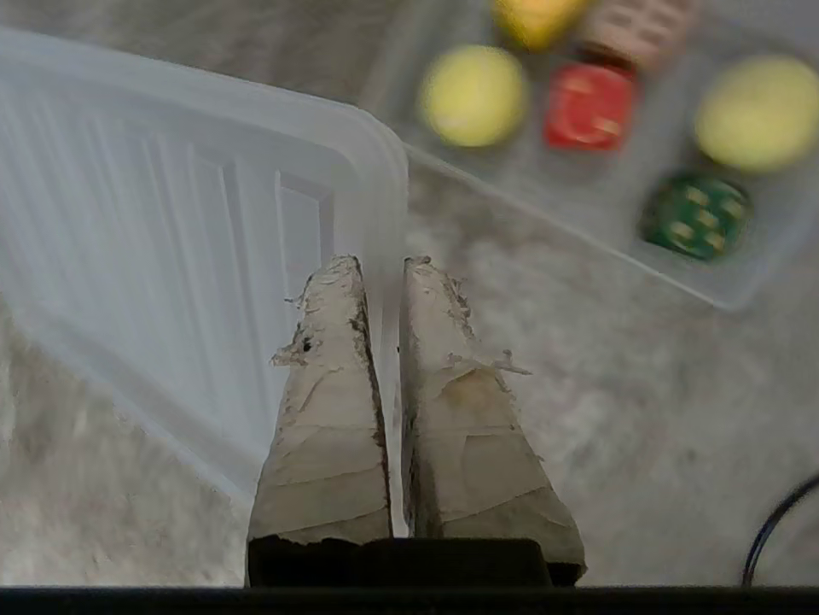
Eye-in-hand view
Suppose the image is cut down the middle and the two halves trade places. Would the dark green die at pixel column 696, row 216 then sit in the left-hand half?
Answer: Yes.
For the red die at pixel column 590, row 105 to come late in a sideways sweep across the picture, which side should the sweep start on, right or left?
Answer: Left.
